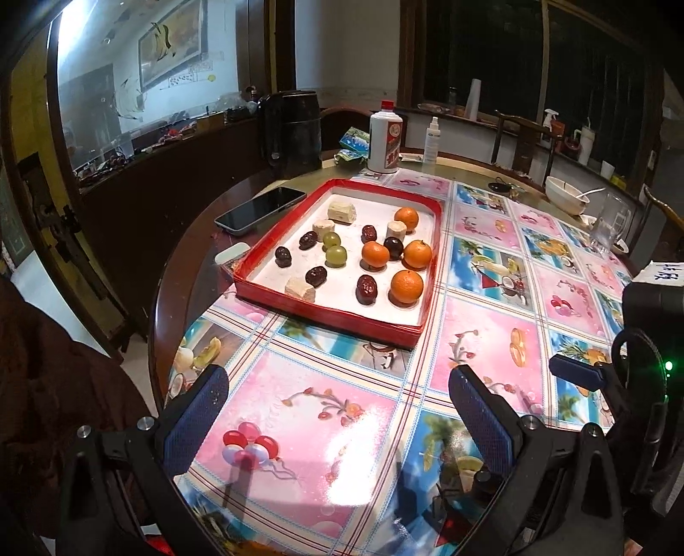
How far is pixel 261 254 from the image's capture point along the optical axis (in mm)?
311

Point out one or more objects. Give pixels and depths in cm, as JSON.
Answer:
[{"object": "red tray", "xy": [411, 332], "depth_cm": 21.6}, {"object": "black kettle", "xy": [293, 128], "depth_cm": 56.2}, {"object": "slim spray bottle", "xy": [432, 141], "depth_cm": 68.8}, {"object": "rounder dark fruit", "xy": [393, 247], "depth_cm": 31.7}, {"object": "dark phone", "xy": [261, 210], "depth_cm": 41.5}, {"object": "red cap", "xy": [387, 105], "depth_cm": 49.5}]

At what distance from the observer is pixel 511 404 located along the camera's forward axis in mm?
188

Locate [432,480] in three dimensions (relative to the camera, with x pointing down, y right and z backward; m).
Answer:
(0.142, 0.069, -0.148)

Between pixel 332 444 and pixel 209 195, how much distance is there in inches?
55.21

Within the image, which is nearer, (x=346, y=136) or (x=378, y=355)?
(x=378, y=355)

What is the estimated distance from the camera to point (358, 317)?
0.736 ft

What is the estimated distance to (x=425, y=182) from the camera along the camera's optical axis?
562 mm

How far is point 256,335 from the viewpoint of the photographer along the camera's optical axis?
246 millimetres

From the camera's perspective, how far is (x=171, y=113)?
2404mm

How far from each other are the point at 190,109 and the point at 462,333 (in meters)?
3.611

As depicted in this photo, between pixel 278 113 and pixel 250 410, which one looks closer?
pixel 250 410

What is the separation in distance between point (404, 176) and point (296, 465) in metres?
0.615

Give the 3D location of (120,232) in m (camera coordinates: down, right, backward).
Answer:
(-0.249, -0.968, -0.847)

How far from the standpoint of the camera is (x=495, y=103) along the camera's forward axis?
1095 millimetres

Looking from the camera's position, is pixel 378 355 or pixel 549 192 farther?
pixel 549 192

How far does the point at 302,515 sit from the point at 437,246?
0.316 m

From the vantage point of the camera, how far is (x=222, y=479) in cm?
14.4
